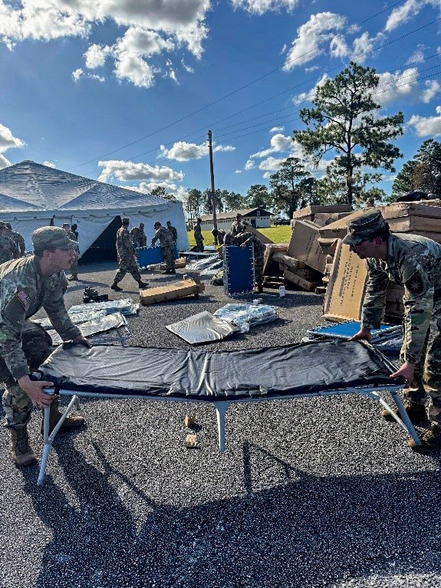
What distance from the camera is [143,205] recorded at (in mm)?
20453

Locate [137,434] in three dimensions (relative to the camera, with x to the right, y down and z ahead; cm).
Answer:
(-75, 127, 312)

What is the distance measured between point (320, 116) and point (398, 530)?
3256cm

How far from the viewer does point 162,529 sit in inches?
82.2

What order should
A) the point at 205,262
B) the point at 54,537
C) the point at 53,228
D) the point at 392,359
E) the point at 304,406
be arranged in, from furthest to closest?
the point at 205,262 → the point at 392,359 → the point at 304,406 → the point at 53,228 → the point at 54,537

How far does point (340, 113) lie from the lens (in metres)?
27.9

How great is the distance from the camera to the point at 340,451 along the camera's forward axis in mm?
2713

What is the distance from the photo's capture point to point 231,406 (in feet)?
11.6

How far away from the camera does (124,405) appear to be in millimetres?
3656

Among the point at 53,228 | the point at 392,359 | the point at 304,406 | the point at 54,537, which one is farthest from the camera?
the point at 392,359

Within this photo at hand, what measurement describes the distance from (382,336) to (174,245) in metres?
11.9

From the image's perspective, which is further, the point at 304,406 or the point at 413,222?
the point at 413,222

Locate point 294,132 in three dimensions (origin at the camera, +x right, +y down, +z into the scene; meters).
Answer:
(6.53, -14.21, 30.17)

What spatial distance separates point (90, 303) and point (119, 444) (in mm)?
5849

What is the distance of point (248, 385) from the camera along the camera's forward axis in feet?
8.40

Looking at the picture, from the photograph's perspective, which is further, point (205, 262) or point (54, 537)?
point (205, 262)

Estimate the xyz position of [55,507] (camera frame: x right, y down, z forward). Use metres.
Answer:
(-1.11, 1.44, 2.31)

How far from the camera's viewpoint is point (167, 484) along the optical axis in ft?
8.11

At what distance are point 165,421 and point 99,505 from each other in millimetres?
1052

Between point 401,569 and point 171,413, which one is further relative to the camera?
point 171,413

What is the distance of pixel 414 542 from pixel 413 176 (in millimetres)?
53496

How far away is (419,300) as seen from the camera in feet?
7.84

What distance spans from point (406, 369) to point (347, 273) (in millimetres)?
3837
